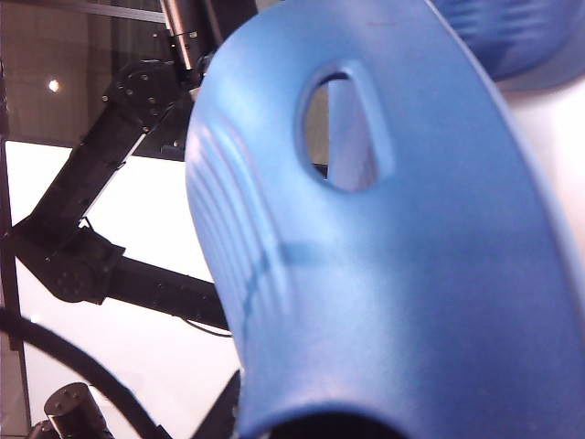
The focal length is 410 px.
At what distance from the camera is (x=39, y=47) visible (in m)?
3.366

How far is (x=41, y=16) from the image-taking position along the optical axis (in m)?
3.338

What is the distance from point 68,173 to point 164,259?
707 millimetres

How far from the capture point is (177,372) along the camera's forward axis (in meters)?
1.319

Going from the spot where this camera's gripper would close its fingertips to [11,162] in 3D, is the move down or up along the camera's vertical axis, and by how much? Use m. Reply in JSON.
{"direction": "up", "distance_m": 0.204}

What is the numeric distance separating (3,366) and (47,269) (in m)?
1.360

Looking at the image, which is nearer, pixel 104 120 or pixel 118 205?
pixel 104 120

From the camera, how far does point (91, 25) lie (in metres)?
3.419

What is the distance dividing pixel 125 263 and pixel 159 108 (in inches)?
7.30

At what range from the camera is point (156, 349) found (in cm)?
130.1

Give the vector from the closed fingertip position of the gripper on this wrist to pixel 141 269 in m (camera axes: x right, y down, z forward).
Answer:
(-0.177, 0.024, 0.400)

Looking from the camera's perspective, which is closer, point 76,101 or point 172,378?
point 172,378

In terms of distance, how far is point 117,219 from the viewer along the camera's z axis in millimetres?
1104

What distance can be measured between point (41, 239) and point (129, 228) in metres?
0.682

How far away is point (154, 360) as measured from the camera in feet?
4.294

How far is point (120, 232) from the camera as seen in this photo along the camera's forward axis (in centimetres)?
111.0

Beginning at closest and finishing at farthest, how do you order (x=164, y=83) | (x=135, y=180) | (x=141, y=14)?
1. (x=164, y=83)
2. (x=135, y=180)
3. (x=141, y=14)

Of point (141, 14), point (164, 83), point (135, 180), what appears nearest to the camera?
point (164, 83)

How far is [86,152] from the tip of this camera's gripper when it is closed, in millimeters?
416

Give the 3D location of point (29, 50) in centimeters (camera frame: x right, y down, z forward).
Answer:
(-216.1, -134.9, 335.1)

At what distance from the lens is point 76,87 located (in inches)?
136.30

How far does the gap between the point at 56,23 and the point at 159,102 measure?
3747mm

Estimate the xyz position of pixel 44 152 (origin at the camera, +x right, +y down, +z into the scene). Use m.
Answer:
(-0.762, -0.198, 1.256)

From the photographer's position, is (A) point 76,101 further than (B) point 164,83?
Yes

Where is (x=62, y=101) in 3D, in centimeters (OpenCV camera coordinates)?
(-194.2, -95.9, 345.0)

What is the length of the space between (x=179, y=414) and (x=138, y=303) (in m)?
1.012
